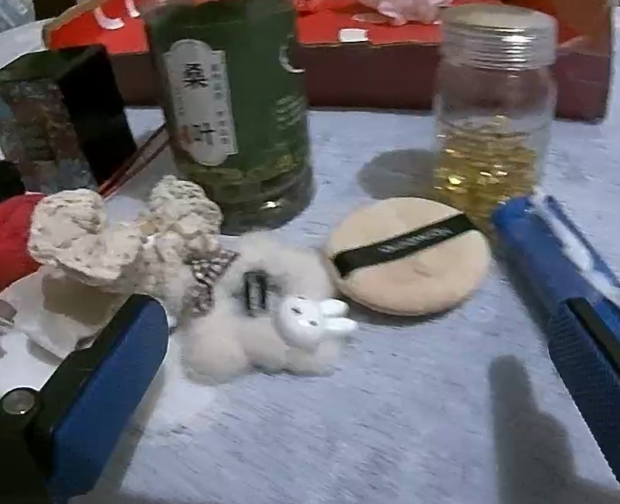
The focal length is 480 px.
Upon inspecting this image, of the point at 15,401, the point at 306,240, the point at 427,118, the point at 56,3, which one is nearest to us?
the point at 15,401

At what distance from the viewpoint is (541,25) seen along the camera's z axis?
124 millimetres

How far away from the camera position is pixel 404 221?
16.2 cm

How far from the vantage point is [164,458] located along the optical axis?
0.392ft

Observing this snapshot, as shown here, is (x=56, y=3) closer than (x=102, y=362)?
No

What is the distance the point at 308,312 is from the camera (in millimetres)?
132

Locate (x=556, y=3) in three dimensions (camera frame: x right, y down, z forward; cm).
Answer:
(18.1, -17.7, 28.1)

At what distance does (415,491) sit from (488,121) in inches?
4.45

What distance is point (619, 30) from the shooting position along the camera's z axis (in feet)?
1.049

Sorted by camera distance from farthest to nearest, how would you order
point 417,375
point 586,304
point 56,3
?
point 56,3 > point 417,375 > point 586,304

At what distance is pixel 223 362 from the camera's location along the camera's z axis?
0.439ft

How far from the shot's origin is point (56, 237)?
0.125 m

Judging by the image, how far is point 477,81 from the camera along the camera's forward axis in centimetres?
13.6

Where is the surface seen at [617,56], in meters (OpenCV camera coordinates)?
(0.230, -0.139, 0.281)

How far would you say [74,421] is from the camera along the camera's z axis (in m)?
0.073

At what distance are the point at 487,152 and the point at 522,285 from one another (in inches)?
1.84

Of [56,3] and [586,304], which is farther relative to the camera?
[56,3]

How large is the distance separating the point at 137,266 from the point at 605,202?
0.177 metres

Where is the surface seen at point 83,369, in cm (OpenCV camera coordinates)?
(-4.4, 2.4, 8.5)

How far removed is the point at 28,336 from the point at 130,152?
0.125 m

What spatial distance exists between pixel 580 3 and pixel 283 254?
0.754 feet

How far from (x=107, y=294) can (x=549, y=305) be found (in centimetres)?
14.1

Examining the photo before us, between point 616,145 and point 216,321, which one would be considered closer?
point 216,321
